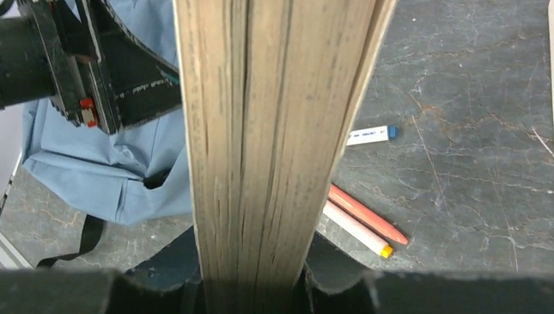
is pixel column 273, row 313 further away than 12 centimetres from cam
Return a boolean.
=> false
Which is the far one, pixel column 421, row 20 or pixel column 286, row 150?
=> pixel column 421, row 20
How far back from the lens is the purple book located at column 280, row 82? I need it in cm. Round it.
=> 6 centimetres
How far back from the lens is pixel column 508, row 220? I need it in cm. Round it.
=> 30 centimetres
